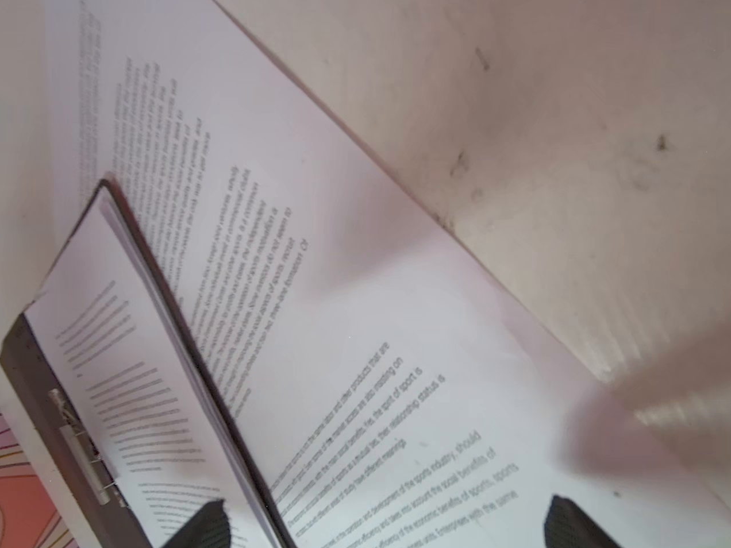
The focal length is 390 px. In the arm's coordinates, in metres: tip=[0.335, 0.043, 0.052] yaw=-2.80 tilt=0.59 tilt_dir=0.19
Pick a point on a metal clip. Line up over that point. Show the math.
Metal clip: pixel (85, 453)
Spot straight below the gripper: (448, 425)
Error right in the image ~ -0.318 m
Error up in the image ~ -0.154 m
Image right, in the arm's axes = (cos(yaw), sin(yaw)) = (cos(-2.80), sin(-2.80)) = (-0.942, -0.335)
Image up, in the arm's axes = (-sin(yaw), cos(yaw)) = (0.335, -0.942)
Move = error right * image right + error up * image up = -0.318 * (-0.942, -0.335) + (-0.154) * (0.335, -0.942) = (0.248, 0.252) m
Target = tip + move = (0.335, 0.043) + (0.248, 0.252) = (0.583, 0.295) m
Length of the move = sqrt(0.248**2 + 0.252**2) = 0.354 m
Lined up before the move (within 0.02 m)? 0.354 >= 0.02, so no
